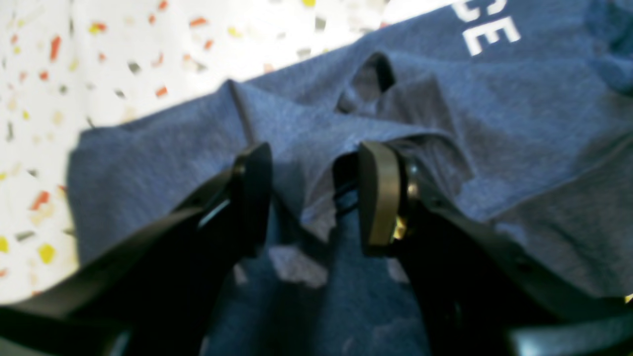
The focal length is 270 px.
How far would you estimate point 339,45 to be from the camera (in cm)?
17.3

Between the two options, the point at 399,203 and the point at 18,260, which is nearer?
the point at 399,203

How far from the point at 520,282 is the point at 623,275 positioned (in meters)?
0.15

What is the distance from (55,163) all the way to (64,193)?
2.0 cm

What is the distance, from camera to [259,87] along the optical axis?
0.536ft

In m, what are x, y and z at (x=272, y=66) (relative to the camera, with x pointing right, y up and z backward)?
(-0.031, 0.073, -0.171)

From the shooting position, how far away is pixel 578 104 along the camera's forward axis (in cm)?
15.9

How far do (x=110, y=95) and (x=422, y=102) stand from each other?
19.2cm

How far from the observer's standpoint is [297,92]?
0.16 m

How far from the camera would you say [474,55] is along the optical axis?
6.70 inches

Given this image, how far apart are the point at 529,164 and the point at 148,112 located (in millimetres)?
227

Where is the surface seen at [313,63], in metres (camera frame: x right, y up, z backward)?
(-0.005, 0.073, -0.166)

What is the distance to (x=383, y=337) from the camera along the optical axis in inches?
5.03

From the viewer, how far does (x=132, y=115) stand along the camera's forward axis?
167 mm

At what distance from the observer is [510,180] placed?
0.15 metres

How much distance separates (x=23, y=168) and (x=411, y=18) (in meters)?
0.26

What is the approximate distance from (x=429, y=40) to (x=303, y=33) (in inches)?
3.19

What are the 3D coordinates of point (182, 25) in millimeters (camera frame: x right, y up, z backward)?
(-92, 102, -176)

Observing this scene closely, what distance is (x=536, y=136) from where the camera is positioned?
15.1cm

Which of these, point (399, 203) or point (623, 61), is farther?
point (623, 61)

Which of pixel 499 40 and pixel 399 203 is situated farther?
pixel 499 40
